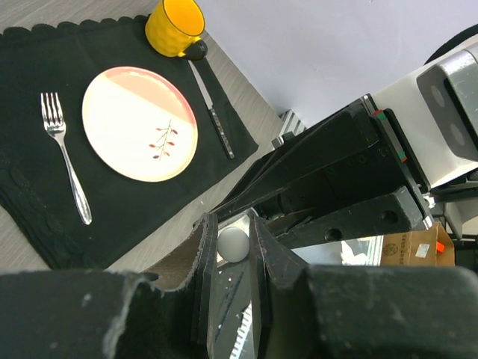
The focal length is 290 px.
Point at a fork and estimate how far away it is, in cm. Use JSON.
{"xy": [54, 123], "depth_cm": 42.4}
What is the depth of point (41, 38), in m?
0.439
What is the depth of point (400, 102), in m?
0.151
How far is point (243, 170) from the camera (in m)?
0.662
